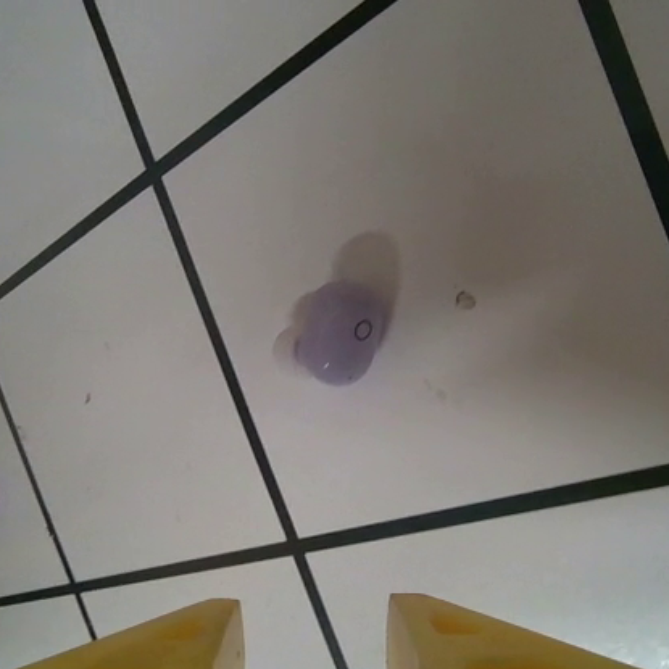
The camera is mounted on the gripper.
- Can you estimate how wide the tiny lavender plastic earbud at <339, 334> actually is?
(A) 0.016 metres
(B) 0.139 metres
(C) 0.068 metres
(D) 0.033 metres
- A
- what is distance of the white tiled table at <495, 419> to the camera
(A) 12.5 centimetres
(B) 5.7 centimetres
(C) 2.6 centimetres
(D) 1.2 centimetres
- A
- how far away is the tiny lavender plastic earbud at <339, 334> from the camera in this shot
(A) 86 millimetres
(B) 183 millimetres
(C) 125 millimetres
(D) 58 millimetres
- C
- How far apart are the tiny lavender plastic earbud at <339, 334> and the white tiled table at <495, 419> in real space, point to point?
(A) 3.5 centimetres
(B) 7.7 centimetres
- A
